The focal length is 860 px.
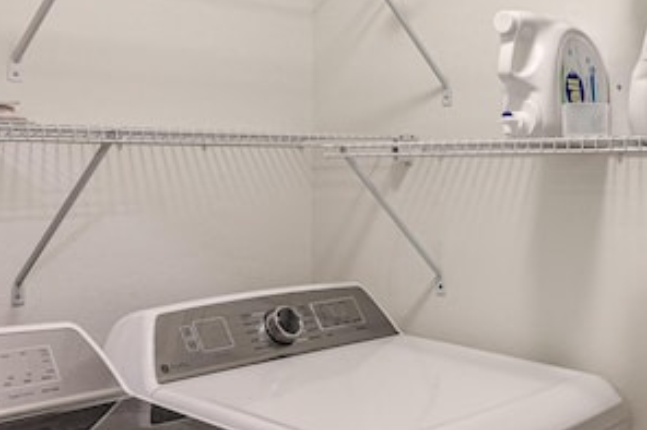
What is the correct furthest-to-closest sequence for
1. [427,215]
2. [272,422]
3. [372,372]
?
[427,215]
[372,372]
[272,422]

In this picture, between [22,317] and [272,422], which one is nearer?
[272,422]

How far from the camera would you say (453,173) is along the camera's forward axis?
81.2 inches

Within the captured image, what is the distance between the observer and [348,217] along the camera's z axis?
2.31m

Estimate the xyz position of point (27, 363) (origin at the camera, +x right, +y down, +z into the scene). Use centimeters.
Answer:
(-51, 26, 160)

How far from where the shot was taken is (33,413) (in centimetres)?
156

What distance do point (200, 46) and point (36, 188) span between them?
522 millimetres

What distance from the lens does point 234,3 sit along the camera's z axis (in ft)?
7.17

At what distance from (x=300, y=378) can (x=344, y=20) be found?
3.36ft

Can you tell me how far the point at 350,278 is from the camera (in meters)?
2.32

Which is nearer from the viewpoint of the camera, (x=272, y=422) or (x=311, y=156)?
(x=272, y=422)

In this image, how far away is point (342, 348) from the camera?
197 centimetres

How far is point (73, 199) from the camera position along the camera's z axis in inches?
69.2

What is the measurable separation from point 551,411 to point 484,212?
61 cm

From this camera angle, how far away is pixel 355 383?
167 cm

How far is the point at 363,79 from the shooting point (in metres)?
2.25

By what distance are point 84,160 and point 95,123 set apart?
0.08 m

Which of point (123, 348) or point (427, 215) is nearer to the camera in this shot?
point (123, 348)

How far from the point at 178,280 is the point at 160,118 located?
38 cm

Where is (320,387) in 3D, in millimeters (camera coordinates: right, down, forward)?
(-1, 322, 1645)

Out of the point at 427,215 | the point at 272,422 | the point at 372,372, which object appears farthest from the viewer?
the point at 427,215

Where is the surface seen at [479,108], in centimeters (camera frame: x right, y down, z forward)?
(37, -25, 198)

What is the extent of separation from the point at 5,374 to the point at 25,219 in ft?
1.26
